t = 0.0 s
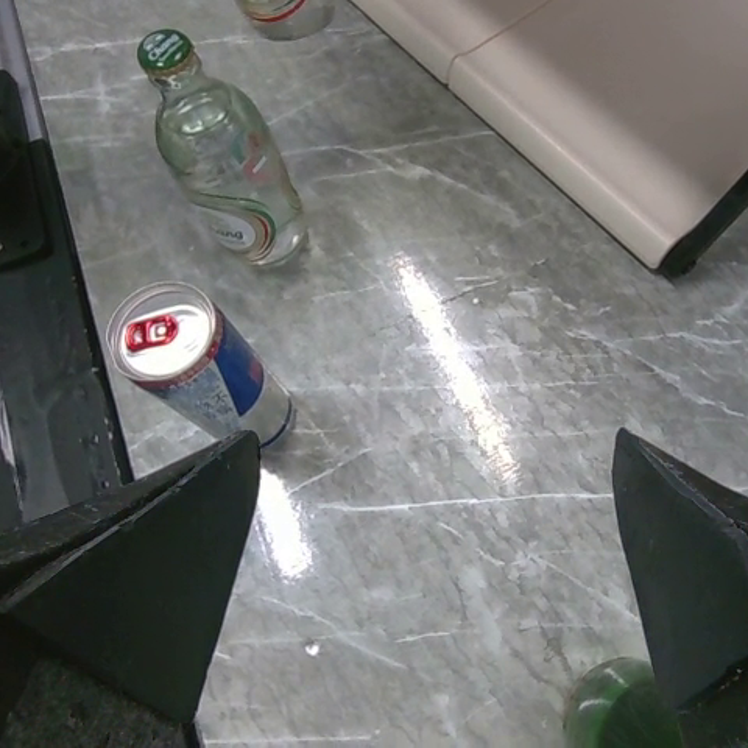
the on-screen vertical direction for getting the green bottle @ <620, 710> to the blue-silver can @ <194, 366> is up
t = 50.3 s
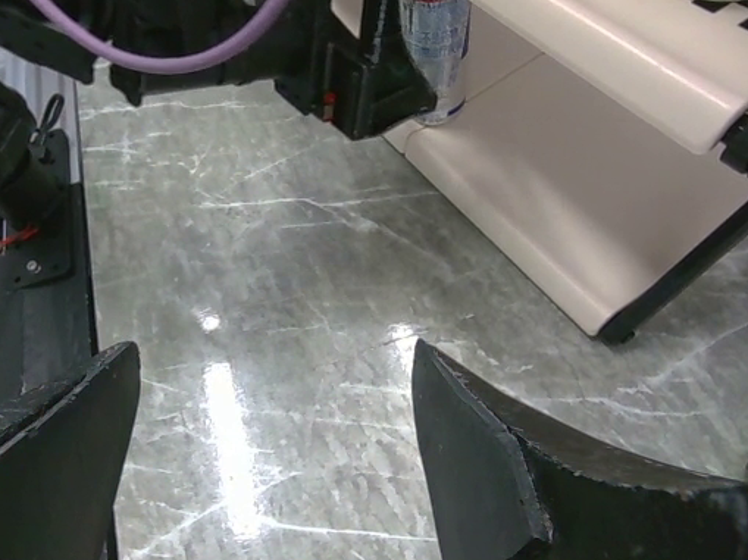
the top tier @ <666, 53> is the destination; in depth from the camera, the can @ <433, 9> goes closer
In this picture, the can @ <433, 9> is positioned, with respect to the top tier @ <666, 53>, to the left.
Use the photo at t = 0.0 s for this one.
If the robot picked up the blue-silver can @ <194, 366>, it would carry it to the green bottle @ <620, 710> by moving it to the right in the frame.
